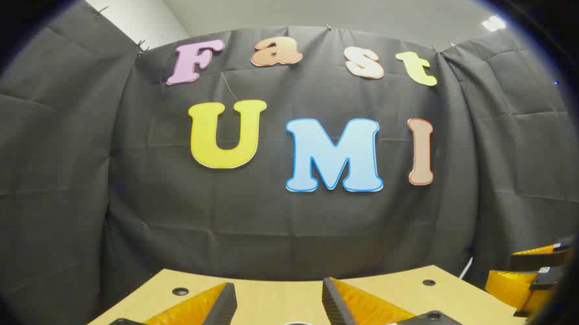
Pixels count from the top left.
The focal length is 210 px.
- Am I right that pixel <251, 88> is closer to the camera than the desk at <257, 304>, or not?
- No.
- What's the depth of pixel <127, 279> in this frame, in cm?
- 49.9 centimeters.
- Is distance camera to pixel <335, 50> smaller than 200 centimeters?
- Yes.
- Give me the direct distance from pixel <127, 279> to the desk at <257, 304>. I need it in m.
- 0.605 meters.
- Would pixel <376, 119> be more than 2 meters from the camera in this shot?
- No.
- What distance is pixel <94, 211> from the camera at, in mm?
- 502 millimeters.
